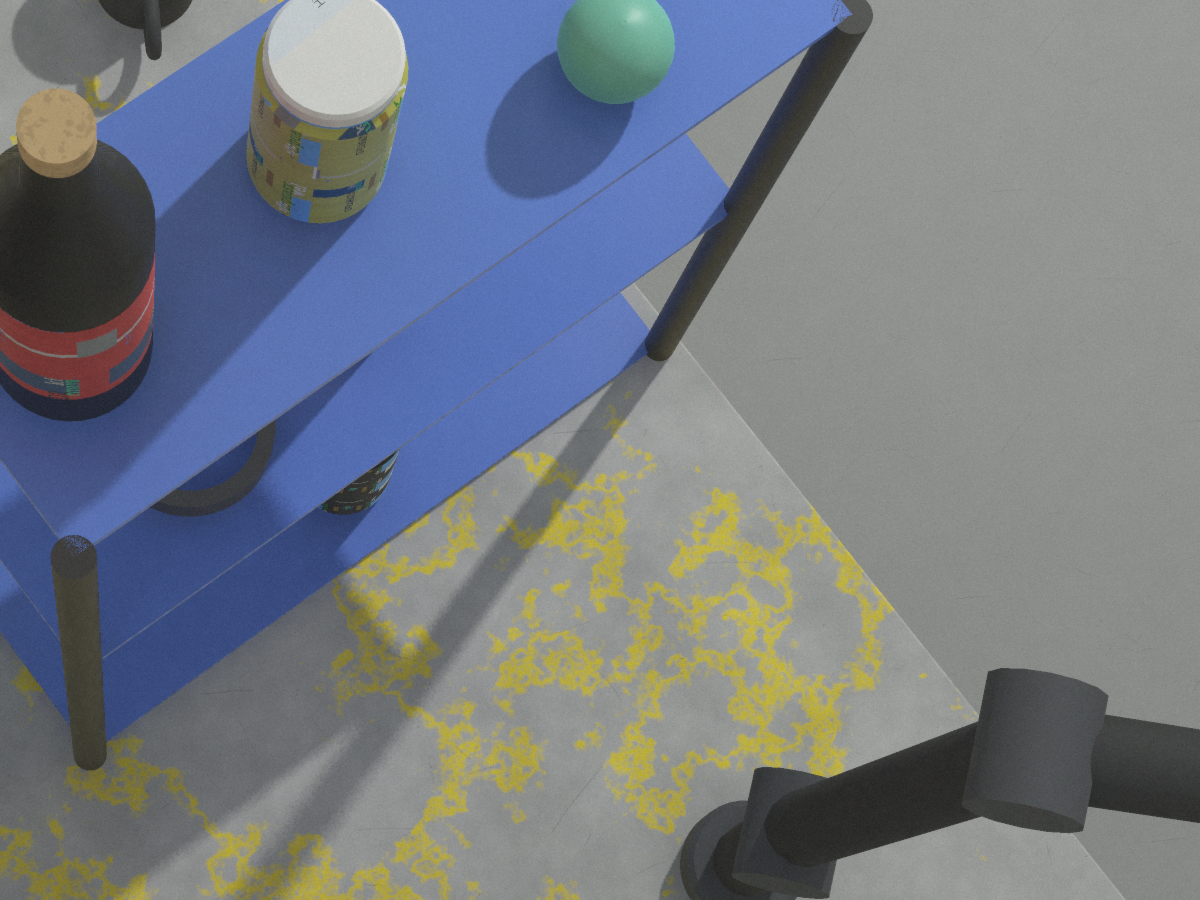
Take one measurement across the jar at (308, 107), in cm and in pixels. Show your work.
Real size: about 6.7 cm
Edges: (251, 102), (398, 117)
Apparent size = sqrt((398 - 251)^2 + (117 - 102)^2) = 148 px
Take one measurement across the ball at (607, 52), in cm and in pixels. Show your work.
Real size: about 5.5 cm
Edges: (557, 52), (673, 52)
Apparent size = 673 - 557 = 116 px
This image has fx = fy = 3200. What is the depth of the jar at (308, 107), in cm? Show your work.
Distance from the camera = focal length * real size / apparent size = 3200 * 6.7 / 148 = 144.9 cm
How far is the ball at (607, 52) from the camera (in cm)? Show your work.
Distance from the camera = focal length * real size / apparent size = 3200 * 5.5 / 116 = 151.7 cm
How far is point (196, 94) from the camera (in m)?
1.537
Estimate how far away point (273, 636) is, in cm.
209.6
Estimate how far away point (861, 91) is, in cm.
291.2
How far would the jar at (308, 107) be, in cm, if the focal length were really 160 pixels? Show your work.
Distance from the camera = focal length * real size / apparent size = 160 * 6.7 / 148 = 7.2 cm
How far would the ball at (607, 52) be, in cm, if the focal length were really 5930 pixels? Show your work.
Distance from the camera = focal length * real size / apparent size = 5930 * 5.5 / 116 = 281.2 cm
